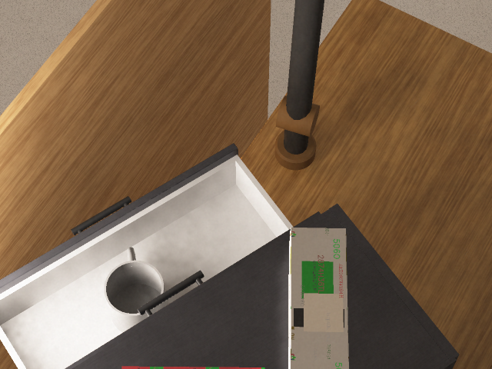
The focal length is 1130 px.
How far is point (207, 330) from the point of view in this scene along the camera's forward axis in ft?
4.75

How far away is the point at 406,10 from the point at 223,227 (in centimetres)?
166.9

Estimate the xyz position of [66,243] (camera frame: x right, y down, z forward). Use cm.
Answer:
(-26.3, 8.6, 165.1)

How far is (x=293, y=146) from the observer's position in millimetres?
2049

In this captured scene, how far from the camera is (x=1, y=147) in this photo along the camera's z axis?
1704mm

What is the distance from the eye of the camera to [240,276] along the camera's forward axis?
148.3cm

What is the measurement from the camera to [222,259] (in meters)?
1.74

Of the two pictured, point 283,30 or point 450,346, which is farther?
point 283,30

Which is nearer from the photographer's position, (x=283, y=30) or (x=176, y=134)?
(x=176, y=134)

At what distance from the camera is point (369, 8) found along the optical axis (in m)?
2.27

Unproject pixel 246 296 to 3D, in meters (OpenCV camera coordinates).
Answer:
(0.001, 0.146, 1.470)

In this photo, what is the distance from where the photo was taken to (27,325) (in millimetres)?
1692

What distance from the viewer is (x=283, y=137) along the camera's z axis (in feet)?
6.86

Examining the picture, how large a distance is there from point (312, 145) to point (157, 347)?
74.2cm

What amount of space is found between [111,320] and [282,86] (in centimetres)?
154.6

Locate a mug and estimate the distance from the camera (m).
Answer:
(131,290), 1.713 m

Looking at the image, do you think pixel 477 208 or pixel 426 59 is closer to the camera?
pixel 477 208

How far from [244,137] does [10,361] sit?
3.113ft
